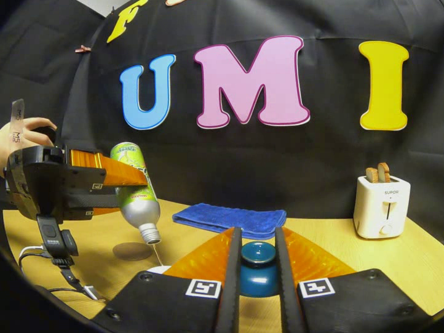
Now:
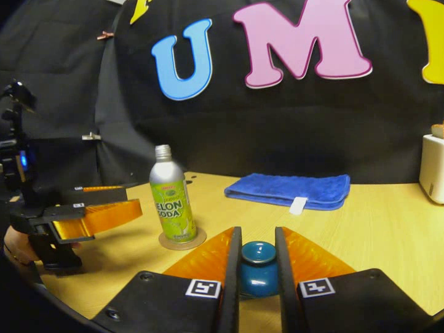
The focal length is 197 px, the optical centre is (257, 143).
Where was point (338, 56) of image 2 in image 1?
[280, 105]
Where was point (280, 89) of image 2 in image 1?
[227, 131]
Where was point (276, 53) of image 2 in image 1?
[226, 98]
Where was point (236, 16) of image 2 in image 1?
[197, 56]
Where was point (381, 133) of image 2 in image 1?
[315, 174]
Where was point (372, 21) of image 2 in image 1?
[319, 68]
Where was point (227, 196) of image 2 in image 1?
[174, 221]
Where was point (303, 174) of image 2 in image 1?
[245, 207]
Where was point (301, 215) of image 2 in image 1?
hidden
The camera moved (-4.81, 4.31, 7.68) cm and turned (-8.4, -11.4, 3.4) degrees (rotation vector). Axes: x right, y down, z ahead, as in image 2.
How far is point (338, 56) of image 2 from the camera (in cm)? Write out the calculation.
Same point in image 1: (280, 105)
Lens distortion: too large to triangulate
Estimated depth ≈ 44.6 cm
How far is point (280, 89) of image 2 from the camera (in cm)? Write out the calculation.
Same point in image 1: (227, 131)
Lens distortion: too large to triangulate
Estimated depth ≈ 56.0 cm
